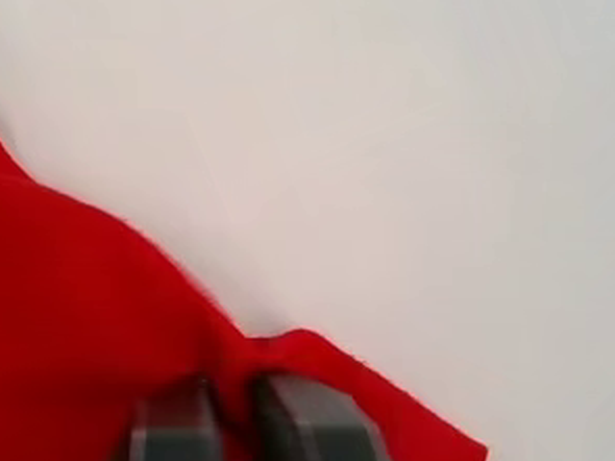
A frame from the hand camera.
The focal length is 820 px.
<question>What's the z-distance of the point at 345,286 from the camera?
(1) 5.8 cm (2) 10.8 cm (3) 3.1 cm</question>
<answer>2</answer>
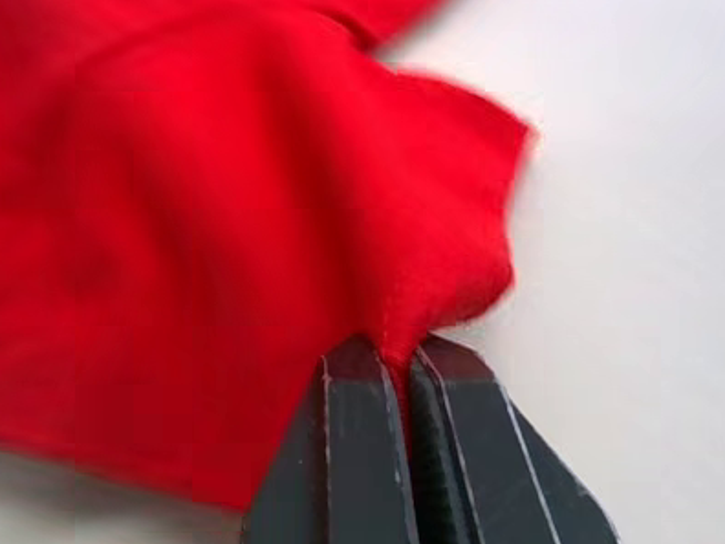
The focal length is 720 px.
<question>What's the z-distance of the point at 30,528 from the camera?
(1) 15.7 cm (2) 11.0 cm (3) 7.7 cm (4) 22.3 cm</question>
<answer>2</answer>
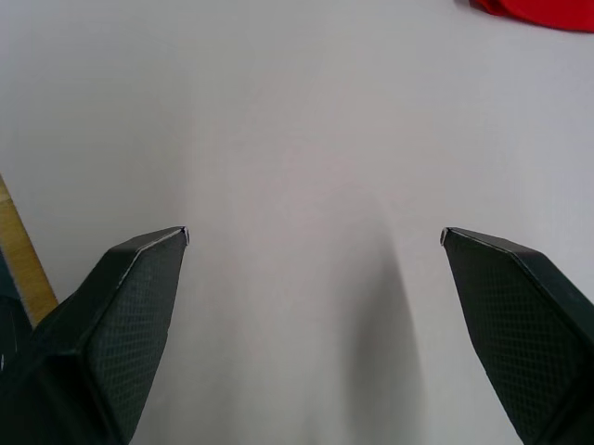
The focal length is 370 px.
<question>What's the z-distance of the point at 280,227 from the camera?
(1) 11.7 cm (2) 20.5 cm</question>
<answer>1</answer>
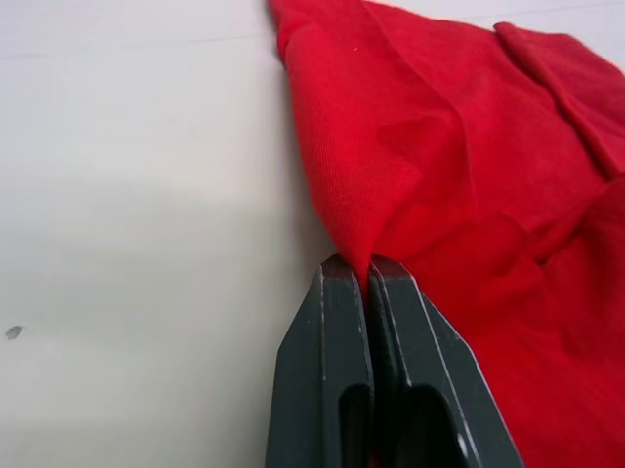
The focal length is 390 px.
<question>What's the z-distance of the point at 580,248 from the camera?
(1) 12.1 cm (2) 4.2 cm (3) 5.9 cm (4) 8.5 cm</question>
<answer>1</answer>
